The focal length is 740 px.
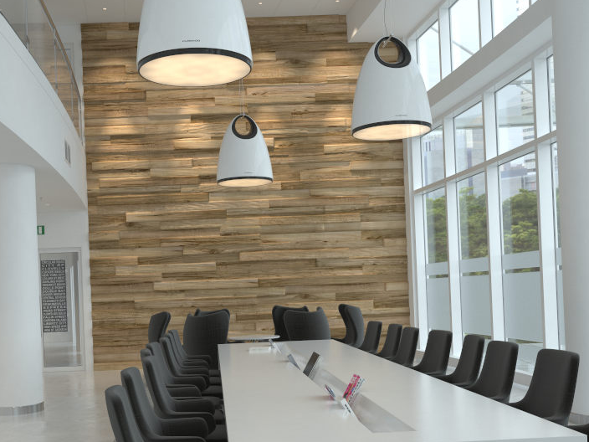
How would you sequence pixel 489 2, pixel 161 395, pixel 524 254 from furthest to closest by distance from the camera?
pixel 489 2 → pixel 524 254 → pixel 161 395

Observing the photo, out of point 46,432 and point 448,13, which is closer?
point 46,432

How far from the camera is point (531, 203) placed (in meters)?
10.2

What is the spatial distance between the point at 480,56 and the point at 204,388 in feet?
20.7

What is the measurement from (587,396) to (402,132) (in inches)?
132

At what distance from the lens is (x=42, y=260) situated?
46.4ft

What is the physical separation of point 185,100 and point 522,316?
7.60m

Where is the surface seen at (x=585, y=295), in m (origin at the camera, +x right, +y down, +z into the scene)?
(2.75, 0.72, 7.18)

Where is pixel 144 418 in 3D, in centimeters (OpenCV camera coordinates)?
(-82, 108, 396)

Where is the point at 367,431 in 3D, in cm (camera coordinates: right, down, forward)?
(33, 96, 333)

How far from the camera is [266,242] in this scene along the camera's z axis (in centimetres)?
1438

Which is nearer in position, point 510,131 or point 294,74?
point 510,131

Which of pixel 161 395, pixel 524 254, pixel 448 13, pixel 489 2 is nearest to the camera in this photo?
pixel 161 395

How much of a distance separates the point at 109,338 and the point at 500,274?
24.1 feet

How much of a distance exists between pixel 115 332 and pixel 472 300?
662 centimetres

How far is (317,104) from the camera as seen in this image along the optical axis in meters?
14.7

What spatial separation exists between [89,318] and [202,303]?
2.22 metres

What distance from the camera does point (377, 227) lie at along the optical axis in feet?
47.7

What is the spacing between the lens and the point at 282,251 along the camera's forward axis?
14.3 m

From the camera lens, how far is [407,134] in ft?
27.9

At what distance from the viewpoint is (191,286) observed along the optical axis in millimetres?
14157

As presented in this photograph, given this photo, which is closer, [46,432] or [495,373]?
[495,373]

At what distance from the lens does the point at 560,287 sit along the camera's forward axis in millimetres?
9478
